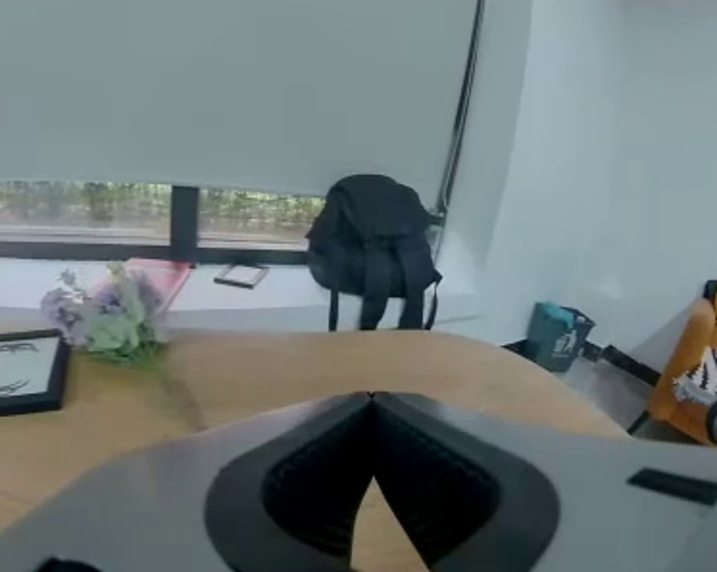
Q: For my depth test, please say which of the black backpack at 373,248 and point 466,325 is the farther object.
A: point 466,325
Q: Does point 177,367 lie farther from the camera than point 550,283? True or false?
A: false
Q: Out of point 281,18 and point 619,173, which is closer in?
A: point 281,18
